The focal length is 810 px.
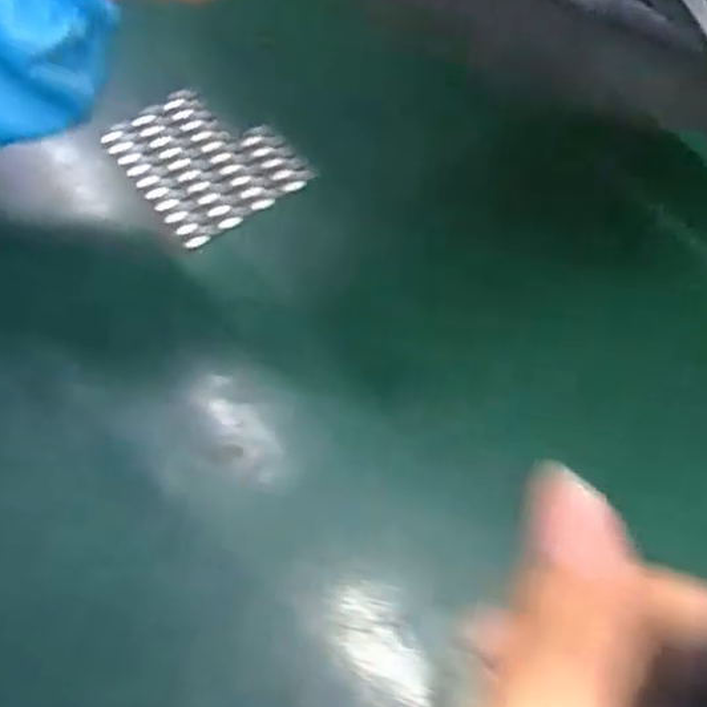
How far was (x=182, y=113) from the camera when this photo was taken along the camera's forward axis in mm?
450

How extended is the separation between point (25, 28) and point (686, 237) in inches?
12.07

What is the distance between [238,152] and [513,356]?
0.603 feet

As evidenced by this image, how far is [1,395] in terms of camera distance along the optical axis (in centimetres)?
38.1

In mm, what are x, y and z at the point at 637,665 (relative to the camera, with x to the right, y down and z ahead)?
(50, 55, 139)

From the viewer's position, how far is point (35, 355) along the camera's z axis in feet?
1.279

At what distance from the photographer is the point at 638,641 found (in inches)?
5.55

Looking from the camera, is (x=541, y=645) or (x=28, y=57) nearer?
(x=541, y=645)

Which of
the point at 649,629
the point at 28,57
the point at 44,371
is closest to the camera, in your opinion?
the point at 649,629

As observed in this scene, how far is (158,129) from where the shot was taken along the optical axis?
0.446 meters

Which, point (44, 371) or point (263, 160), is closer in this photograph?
point (44, 371)

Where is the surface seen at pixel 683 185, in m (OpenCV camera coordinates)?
(0.169, -0.086, 0.416)

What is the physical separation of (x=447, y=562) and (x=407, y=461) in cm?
5.5

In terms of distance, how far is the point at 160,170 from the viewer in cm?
43.5

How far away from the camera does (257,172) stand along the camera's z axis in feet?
1.412

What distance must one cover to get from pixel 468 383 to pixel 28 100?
242 millimetres

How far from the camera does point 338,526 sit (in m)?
0.386

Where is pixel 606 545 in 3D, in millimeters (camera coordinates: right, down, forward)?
(47, 36, 149)

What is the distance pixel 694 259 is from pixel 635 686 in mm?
305

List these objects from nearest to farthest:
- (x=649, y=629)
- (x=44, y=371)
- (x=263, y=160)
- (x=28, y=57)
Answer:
(x=649, y=629) → (x=28, y=57) → (x=44, y=371) → (x=263, y=160)

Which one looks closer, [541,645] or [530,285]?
[541,645]

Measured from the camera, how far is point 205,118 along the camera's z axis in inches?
17.73
